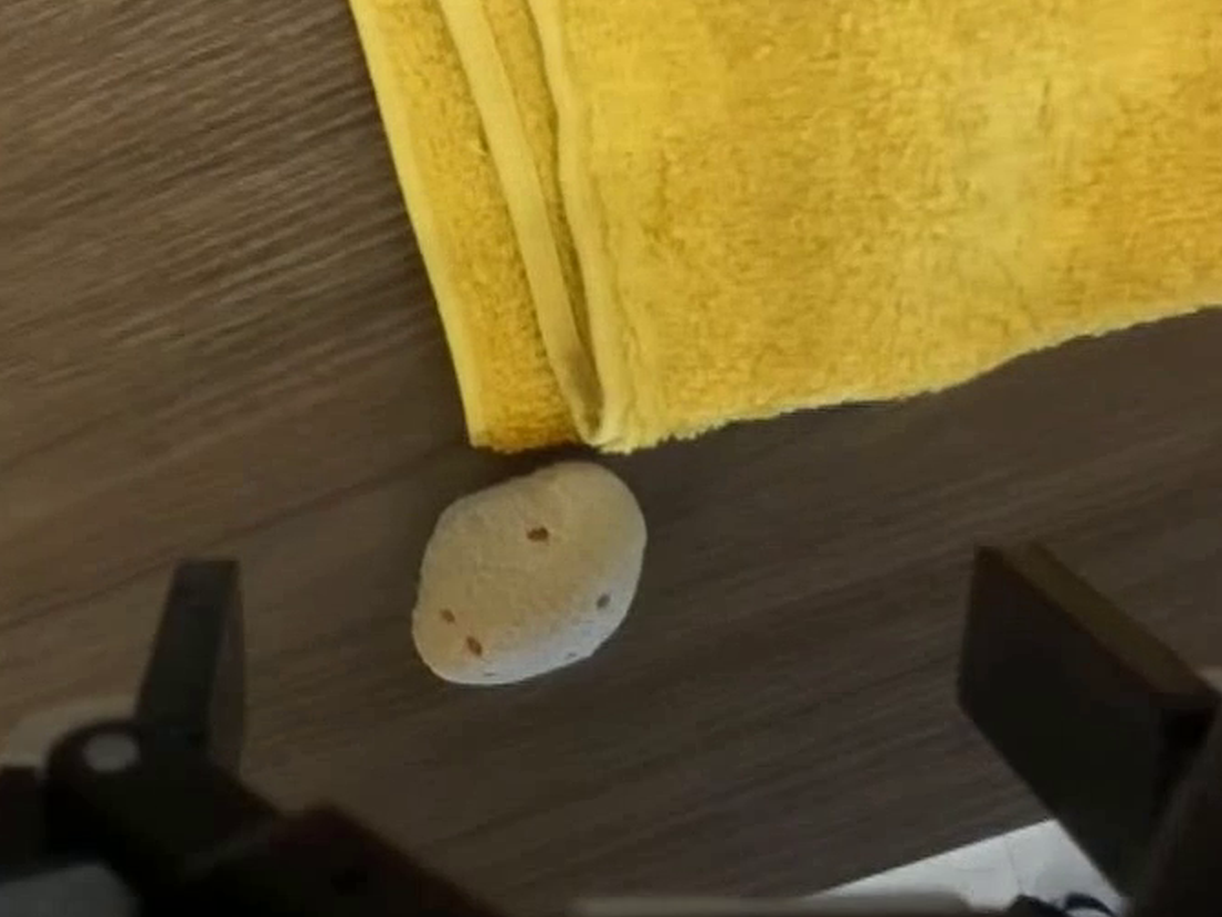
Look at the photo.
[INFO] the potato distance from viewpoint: 0.29 meters
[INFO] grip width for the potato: 0.06 meters
